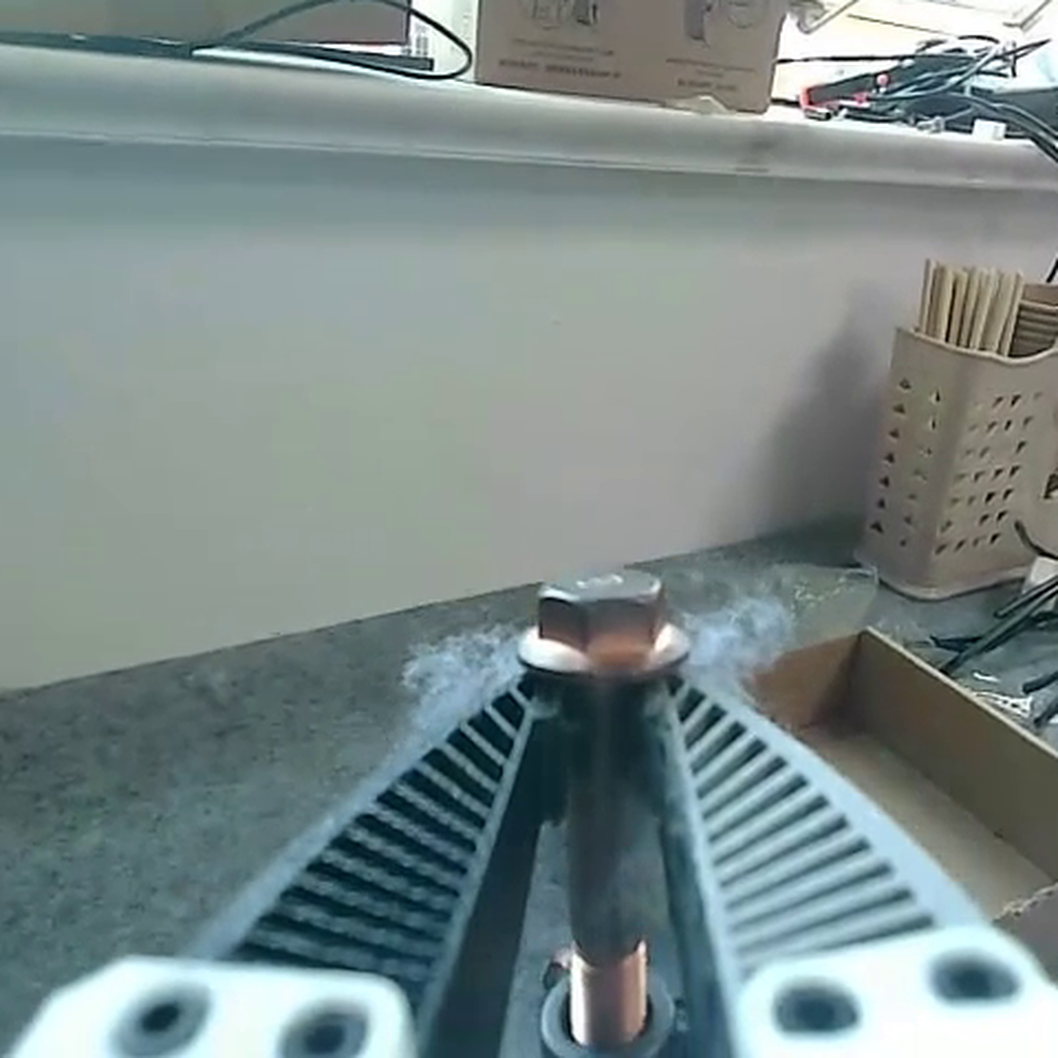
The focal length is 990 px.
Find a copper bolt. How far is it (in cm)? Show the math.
Pixel: (605, 992)
Opposite edges: (571, 996), (646, 996)
Apparent size = 646 − 571 = 75 px
True size ≈ 1.0 cm
Depth = focal length × true size ÷ apparent size = 990 × 1.0 ÷ 75 = 13.2 cm
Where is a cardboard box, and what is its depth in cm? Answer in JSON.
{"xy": [1041, 843], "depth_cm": 40.6}
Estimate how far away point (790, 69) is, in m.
0.69
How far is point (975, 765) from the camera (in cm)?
43.0
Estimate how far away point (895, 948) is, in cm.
8.0
